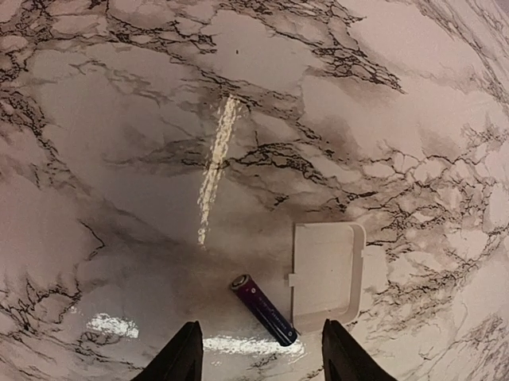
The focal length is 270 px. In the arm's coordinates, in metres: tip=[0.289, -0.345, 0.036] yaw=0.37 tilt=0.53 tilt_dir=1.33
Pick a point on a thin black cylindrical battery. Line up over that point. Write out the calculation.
Thin black cylindrical battery: pixel (244, 287)
Spot straight below the gripper: (246, 312)
Error right in the image ≈ -0.001 m
Error up in the image ≈ 0.014 m
Image right, in the arm's axes = (cos(yaw), sin(yaw)) = (cos(0.37), sin(0.37)) = (0.932, 0.362)
Image up, in the arm's axes = (-sin(yaw), cos(yaw)) = (-0.362, 0.932)
Move = error right * image right + error up * image up = -0.001 * (0.932, 0.362) + 0.014 * (-0.362, 0.932) = (-0.006, 0.013) m
New position = tip + move = (0.289, -0.345) + (-0.006, 0.013) = (0.283, -0.332) m
Distance to move = sqrt((-0.006)^2 + 0.013^2) = 0.014 m
Lined up already (within 0.02 m)? 0.014 < 0.02, so yes
